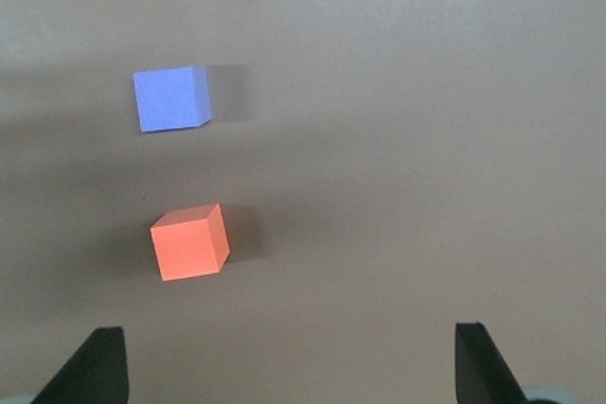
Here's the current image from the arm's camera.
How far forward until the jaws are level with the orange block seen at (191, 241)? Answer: Close to 41.6 cm.
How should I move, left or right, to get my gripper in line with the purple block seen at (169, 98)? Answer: I'd say left.
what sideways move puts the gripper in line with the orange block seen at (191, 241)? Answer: 13.0 cm to the left to line up with the orange block seen at (191, 241).
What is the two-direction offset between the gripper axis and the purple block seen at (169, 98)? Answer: The in-plane displacement from the gripper axis to the purple block seen at (169, 98) amounts to 14.5 cm to the left and 4.5 cm up.
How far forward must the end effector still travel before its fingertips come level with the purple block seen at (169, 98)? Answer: Estimated 40.9 cm.
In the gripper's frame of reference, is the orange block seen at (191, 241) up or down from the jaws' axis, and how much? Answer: The gripper's vertical error to the orange block seen at (191, 241), expressed in its own frame, is 10.6 cm down.
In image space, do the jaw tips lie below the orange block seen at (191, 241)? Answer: Yes.
